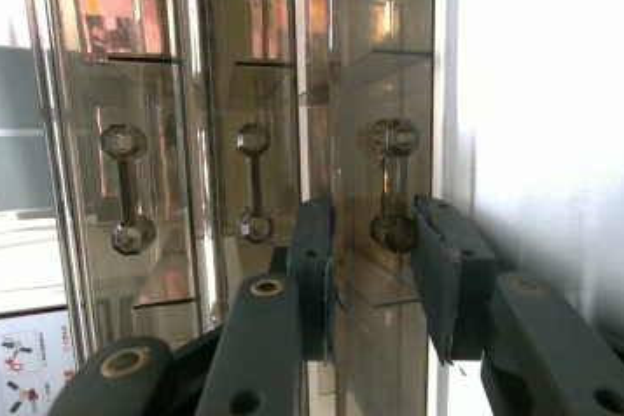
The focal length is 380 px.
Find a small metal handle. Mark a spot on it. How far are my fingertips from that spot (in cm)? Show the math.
Where the fingertips would meet: pixel (366, 231), depth ≈ 11.4 cm
Small metal handle: pixel (124, 140), depth ≈ 9.8 cm
Ahead = object depth - fingertip depth = 9.8 - 11.4 = -1.6 cm
Right of the fingertips ≈ -6.4 cm
Down from the fingertips ≈ -2.5 cm
Distance = √(ahead² + right² + down²) = √((-1.6)² + (-6.4)² + (-2.5)²) = 7.1 cm
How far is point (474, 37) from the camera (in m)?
0.10
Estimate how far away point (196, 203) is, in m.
0.11
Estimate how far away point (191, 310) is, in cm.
10.1
